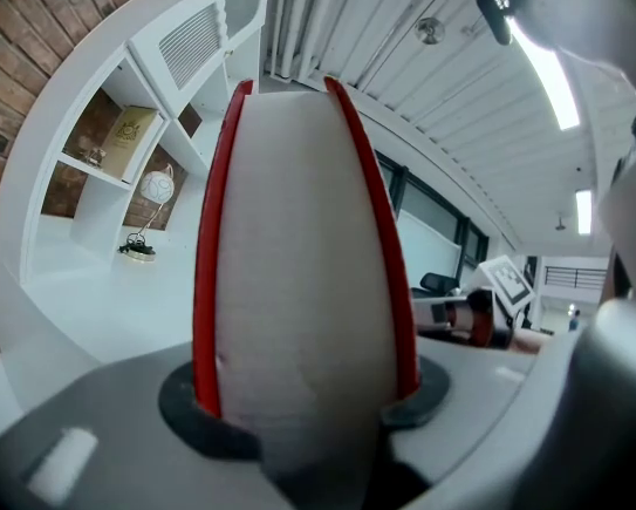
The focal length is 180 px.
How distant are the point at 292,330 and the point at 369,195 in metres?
0.07

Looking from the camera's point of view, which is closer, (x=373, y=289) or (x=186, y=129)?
(x=373, y=289)

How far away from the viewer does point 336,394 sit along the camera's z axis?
5.9cm

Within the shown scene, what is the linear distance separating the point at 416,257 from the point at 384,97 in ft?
6.89

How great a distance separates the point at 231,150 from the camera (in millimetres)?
76

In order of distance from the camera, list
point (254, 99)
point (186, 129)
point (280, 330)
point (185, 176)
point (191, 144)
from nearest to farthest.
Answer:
1. point (280, 330)
2. point (254, 99)
3. point (186, 129)
4. point (191, 144)
5. point (185, 176)

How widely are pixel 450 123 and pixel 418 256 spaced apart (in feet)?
5.86

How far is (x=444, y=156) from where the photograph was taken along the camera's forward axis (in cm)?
194.0

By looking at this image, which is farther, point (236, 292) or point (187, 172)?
point (187, 172)

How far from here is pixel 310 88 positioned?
145.6cm

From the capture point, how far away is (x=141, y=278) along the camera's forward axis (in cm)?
40.9

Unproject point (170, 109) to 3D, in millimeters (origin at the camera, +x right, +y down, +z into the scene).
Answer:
(-421, -414, 308)

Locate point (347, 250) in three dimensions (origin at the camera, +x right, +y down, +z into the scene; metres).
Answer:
(0.012, -0.002, 0.071)

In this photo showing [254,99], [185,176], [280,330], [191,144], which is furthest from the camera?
[185,176]

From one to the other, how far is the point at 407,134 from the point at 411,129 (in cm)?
13.2

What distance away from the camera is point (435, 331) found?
14.8 cm

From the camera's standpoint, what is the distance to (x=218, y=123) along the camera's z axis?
70.9 centimetres

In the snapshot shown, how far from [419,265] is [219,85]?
2874 mm

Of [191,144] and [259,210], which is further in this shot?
[191,144]

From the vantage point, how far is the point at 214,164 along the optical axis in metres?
0.07

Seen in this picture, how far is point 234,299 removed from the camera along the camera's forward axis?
0.06 meters

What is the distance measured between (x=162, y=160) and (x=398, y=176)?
2.63 m

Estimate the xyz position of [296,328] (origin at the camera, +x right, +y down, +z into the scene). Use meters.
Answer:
(-0.008, 0.028, 0.064)
